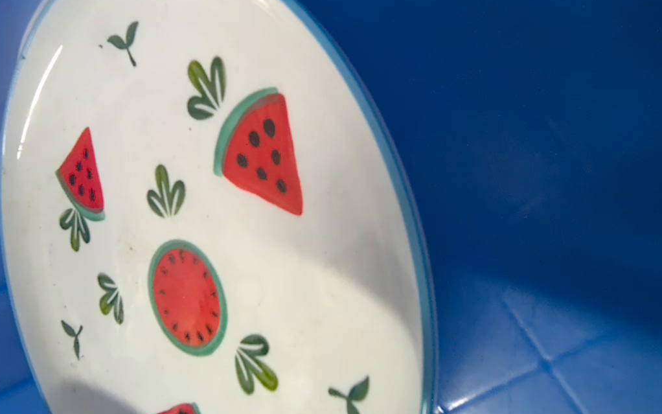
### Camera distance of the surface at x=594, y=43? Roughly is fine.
105mm

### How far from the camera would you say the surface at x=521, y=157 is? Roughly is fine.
118mm

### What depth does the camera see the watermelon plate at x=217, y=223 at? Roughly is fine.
142mm

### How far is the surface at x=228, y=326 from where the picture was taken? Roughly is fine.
147mm

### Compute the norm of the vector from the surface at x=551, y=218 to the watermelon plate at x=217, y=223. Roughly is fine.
98mm

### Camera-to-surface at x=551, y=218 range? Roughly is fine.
117mm

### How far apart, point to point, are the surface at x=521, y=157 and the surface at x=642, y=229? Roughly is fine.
31mm

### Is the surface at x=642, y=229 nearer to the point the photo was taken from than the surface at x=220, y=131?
yes

